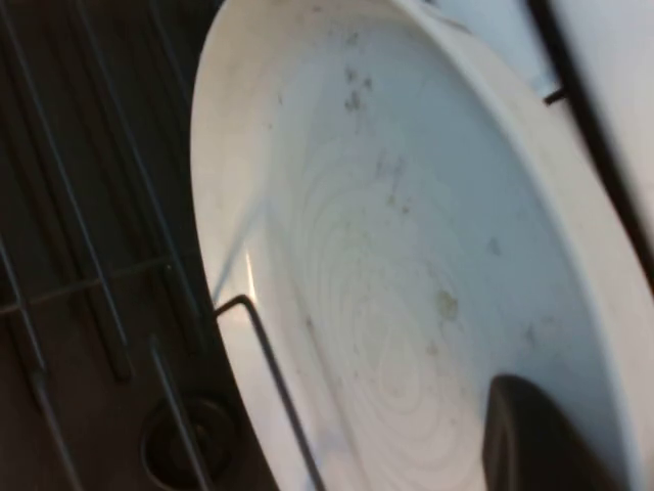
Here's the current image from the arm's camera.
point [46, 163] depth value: 0.294 metres
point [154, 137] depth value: 0.311 metres
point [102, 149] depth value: 0.303 metres
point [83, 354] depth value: 0.281 metres
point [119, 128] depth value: 0.307 metres
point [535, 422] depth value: 0.094 metres
